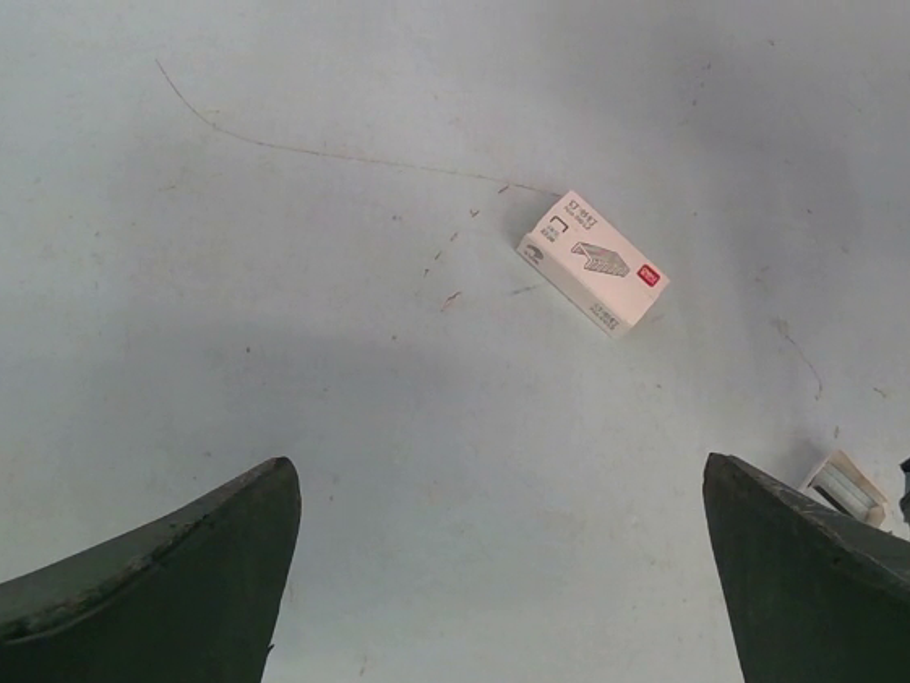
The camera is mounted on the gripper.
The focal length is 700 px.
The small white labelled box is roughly 3.3 centimetres across.
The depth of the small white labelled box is 26.8 centimetres.
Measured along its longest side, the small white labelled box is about 5.4 centimetres.
